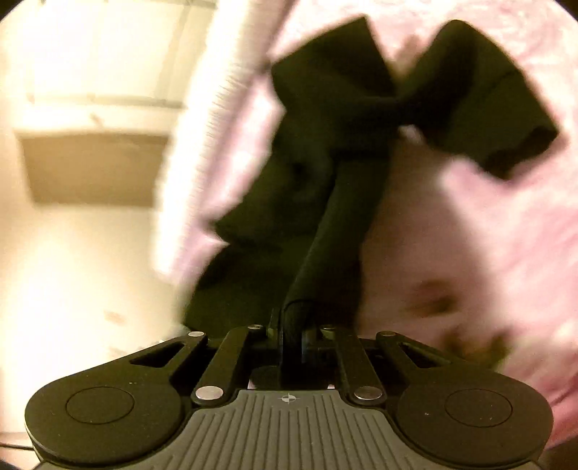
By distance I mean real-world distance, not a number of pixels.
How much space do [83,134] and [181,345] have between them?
246.9 centimetres

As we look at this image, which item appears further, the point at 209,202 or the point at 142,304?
the point at 142,304

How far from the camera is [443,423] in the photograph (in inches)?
1.63

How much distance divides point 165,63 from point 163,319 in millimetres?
2048

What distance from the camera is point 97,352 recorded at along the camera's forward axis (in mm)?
1608

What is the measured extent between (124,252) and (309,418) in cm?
256.7

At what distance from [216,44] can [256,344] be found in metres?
0.892

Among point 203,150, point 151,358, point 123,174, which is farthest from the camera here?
point 123,174

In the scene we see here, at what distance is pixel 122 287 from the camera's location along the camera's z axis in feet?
6.486

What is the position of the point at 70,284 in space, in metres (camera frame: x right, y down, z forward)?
(-1.871, 0.312, 1.725)

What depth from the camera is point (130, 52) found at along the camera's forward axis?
1.295 m

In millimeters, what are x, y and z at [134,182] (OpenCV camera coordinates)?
(-1470, -624, 2186)

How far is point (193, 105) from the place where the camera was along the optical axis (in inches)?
33.46

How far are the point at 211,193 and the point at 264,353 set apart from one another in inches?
37.65

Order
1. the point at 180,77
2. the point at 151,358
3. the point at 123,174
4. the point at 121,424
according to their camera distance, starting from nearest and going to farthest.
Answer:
the point at 121,424 → the point at 151,358 → the point at 180,77 → the point at 123,174

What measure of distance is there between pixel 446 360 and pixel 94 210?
2888 mm

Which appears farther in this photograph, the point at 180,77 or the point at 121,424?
the point at 180,77

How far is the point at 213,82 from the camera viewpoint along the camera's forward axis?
2.147 ft

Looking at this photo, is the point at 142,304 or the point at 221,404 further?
the point at 142,304

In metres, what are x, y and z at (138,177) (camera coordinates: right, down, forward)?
(-1.408, -0.657, 2.171)

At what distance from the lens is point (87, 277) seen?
1838 millimetres

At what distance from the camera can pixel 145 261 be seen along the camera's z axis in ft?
7.176

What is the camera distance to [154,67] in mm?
1472
